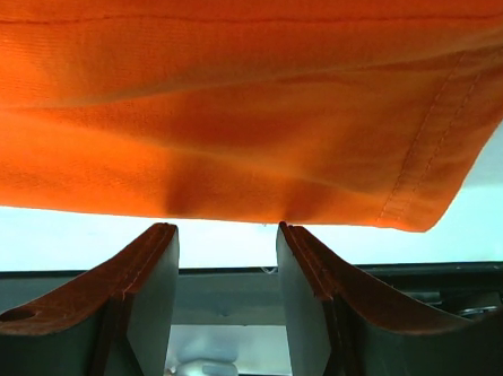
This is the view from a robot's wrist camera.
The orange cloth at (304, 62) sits 89 mm from the gripper's fingertips.
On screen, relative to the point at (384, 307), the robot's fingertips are higher.
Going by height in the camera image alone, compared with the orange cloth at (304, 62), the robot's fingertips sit lower.
